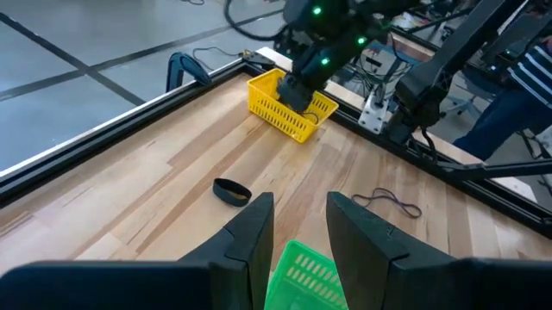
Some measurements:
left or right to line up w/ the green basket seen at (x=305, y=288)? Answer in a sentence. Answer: The green basket seen at (x=305, y=288) is positioned to the gripper's right.
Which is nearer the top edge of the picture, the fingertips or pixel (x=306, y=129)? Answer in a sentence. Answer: Pixel (x=306, y=129) is closer to the top edge than the fingertips.
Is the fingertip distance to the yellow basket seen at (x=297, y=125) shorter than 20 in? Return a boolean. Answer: true
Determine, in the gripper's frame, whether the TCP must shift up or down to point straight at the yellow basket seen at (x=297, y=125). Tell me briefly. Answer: Move the gripper down.
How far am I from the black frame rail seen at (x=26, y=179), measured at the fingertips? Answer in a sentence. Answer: The black frame rail seen at (x=26, y=179) lies roughly 13.1 in from the fingertips.
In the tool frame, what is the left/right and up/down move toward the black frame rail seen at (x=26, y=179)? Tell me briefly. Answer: You'd move 11.0 in to the left and 2.6 in down.
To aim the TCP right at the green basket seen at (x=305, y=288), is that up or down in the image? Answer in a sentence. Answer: To be aimed dead at the green basket seen at (x=305, y=288), I should move in my camera view down.
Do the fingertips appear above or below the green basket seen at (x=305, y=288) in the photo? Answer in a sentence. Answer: In the photo, the fingertips are above the green basket seen at (x=305, y=288).
